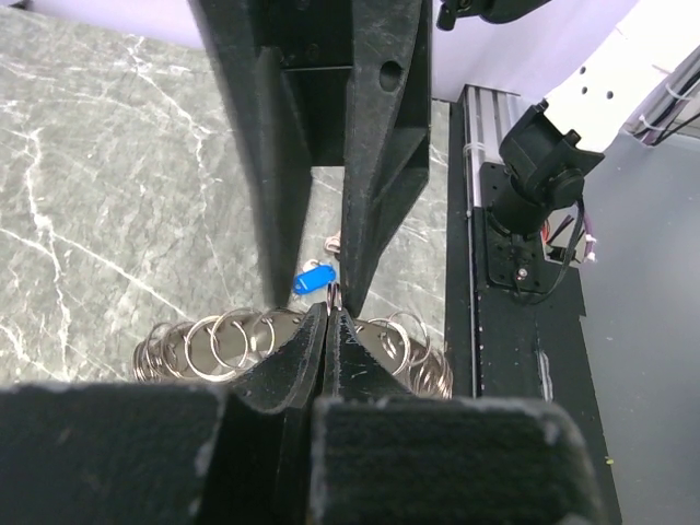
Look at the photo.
Q1. how far away is the point at 686,304 from the camera in this shot
Report lengths in centimeters. Digits only.
A1. 49.9

Q2. camera to the point at 137,241 distance pls
Report lengths in centimeters. Digits only.
A2. 44.4

Q3. Estimate how far from the lens the point at 408,151 is. Report lengths in centimeters. Digits only.
A3. 16.4

Q4. From where the camera is, is the point at 657,459 the more distant one compared to the point at 413,62?
A4. Yes.

Q5. What distance separates the point at 72,197 from the camera (centimeters)? Digits only.
A5. 46.4

